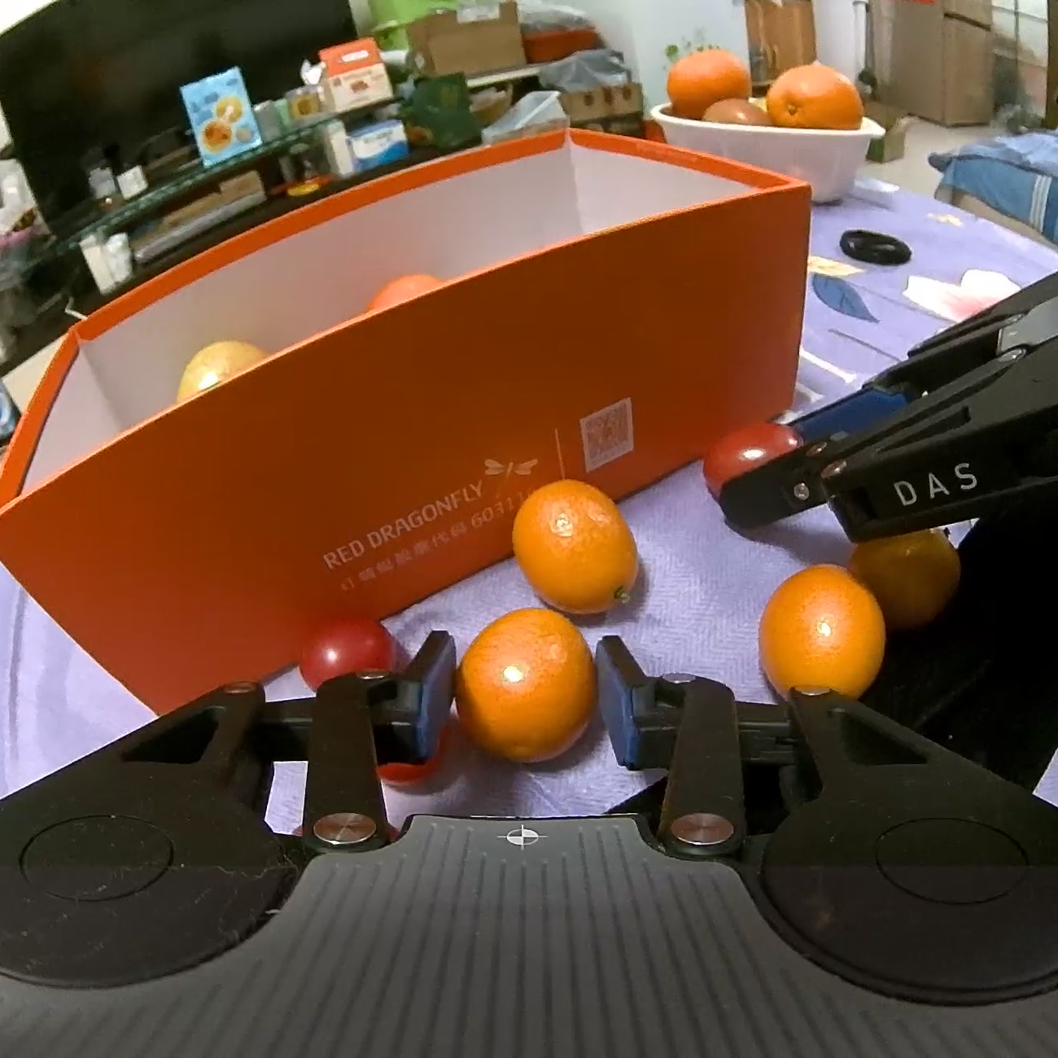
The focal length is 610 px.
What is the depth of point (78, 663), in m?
0.206
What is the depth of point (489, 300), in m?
0.150
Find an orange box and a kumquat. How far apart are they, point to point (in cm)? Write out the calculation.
Orange box: at (435, 424), depth ≈ 16.5 cm
Kumquat: at (524, 682), depth ≈ 13.6 cm
Offset across the image ≈ 6.8 cm
Depth offset = 16.5 − 13.6 = 2.9 cm
Total distance = √(offset across the image² + depth offset²) = √(6.8² + 2.9²) = 7.4 cm
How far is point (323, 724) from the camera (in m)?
0.087
